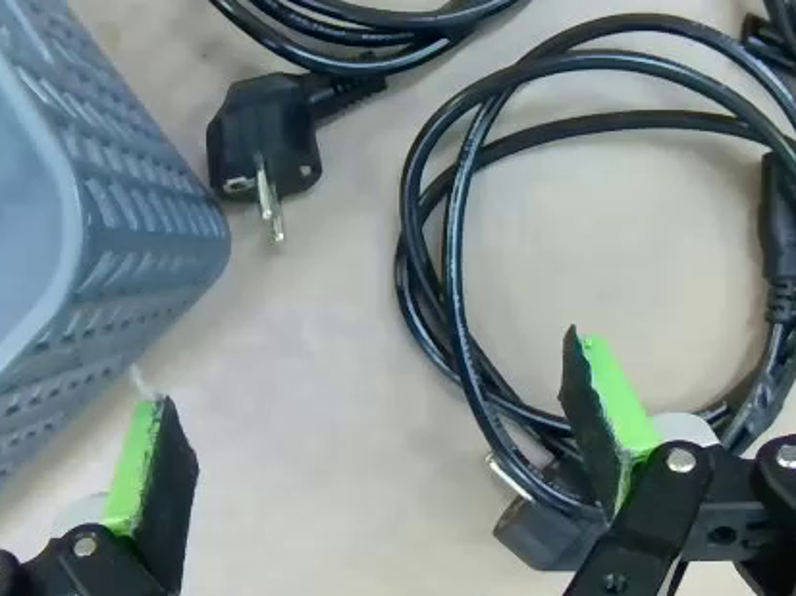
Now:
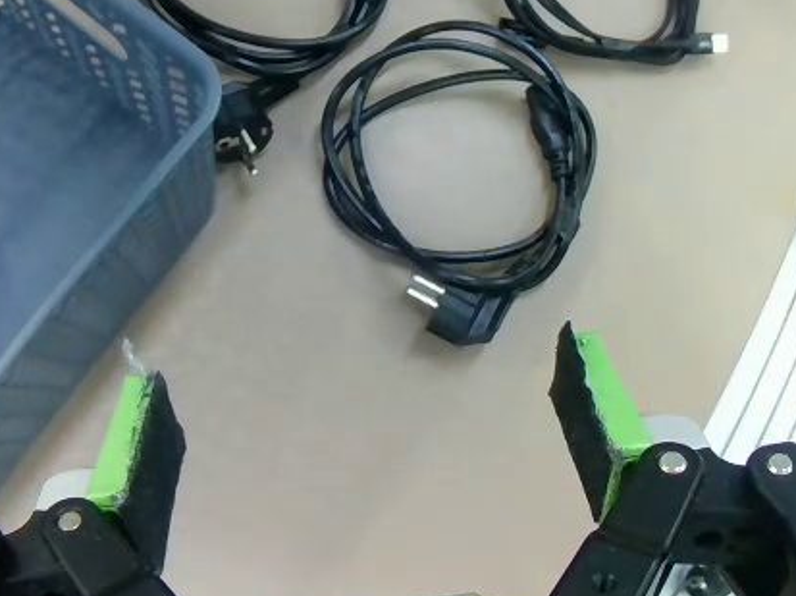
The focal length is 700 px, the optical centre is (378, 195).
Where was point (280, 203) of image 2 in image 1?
[323, 279]
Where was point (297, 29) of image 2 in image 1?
out of view
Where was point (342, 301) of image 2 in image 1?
[386, 447]
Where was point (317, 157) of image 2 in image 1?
[393, 214]
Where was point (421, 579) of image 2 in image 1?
out of view
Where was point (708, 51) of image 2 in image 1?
out of view
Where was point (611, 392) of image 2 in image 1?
on the gripper
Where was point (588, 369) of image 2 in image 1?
on the gripper
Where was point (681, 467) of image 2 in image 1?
on the gripper
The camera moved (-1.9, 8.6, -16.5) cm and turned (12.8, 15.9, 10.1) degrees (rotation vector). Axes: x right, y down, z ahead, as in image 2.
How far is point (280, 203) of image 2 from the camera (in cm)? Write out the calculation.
Same point in image 1: (323, 279)
Lens distortion: small
Without the rotation = (323, 279) rotated by (-12.8, -15.9, -10.1) degrees = (142, 484)
Parallax in y = 484 - 203 = 281 px
Pixels from centre = 484 - 195 = 289 px
Depth = (focal length * move down - pixels from centre * move ahead) / parallax = (700 * 8.6 - 289 * (-16.5)) / 281 = (6020 - (-4768.5)) / 281 = 10788.5 / 281 = 38.4 cm
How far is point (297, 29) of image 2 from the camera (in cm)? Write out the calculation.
Same point in image 1: out of view, so can't triangulate
Estimated depth ~ 41.7 cm
